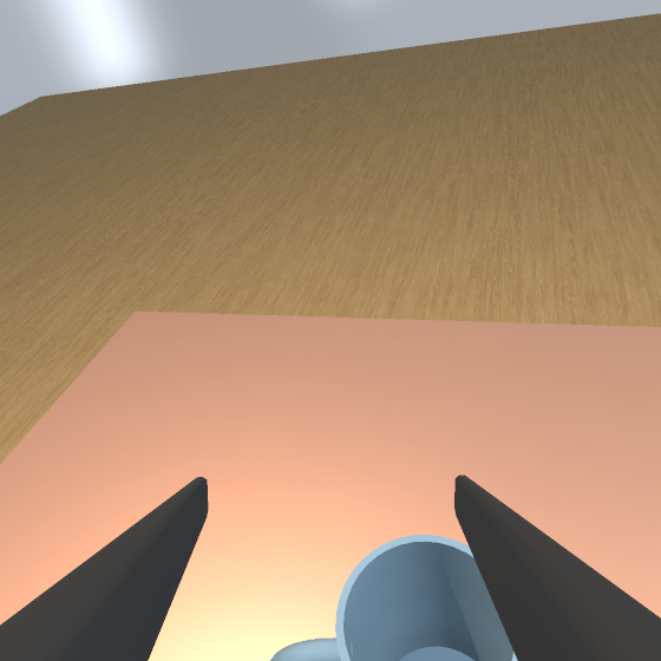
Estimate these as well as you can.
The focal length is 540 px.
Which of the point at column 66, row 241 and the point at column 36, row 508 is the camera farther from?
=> the point at column 66, row 241
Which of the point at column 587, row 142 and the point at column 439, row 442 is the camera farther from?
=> the point at column 587, row 142
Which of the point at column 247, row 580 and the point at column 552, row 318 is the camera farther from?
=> the point at column 552, row 318
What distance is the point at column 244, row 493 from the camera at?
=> 37.2 cm
